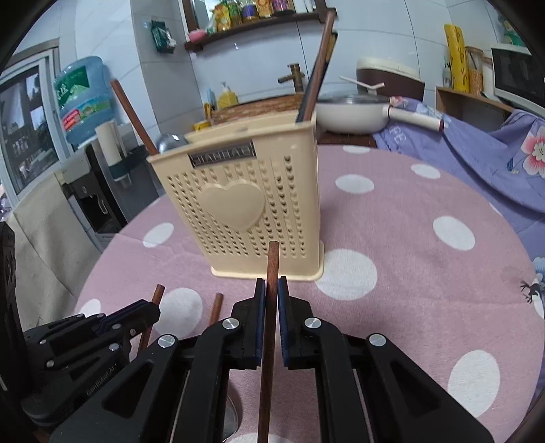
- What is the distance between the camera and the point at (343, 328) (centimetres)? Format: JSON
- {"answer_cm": 16.2}
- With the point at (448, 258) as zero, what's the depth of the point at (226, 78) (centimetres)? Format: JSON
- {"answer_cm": 68.2}
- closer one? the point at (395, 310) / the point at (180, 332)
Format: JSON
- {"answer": "point at (395, 310)"}
